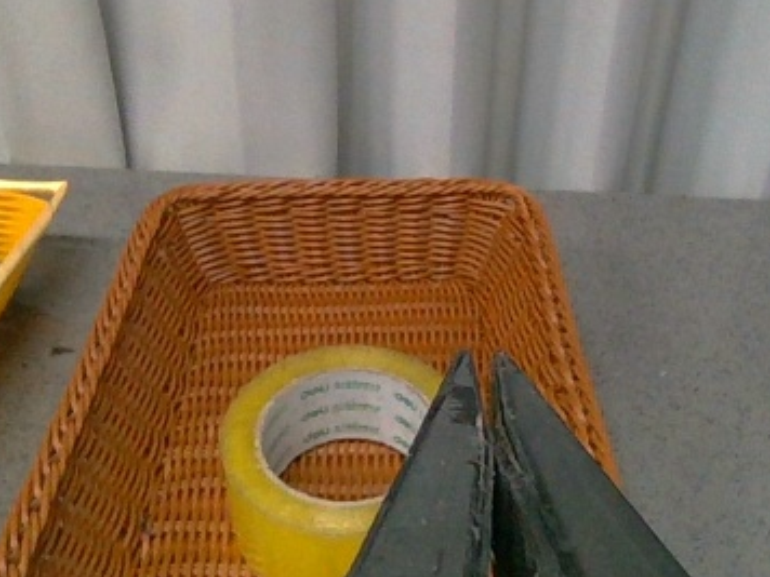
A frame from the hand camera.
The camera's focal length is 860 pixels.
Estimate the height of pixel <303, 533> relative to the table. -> 6.2 centimetres
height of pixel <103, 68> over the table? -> 8.4 centimetres
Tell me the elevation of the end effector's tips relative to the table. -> 27.5 centimetres
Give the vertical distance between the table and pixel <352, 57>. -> 9.2 centimetres
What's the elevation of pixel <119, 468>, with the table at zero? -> 3.2 centimetres
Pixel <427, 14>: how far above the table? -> 13.5 centimetres
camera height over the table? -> 34.5 centimetres
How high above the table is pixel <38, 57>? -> 9.7 centimetres
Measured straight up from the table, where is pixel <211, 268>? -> 2.0 centimetres
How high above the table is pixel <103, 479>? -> 3.8 centimetres
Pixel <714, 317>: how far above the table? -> 0.0 centimetres
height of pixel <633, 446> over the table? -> 0.0 centimetres
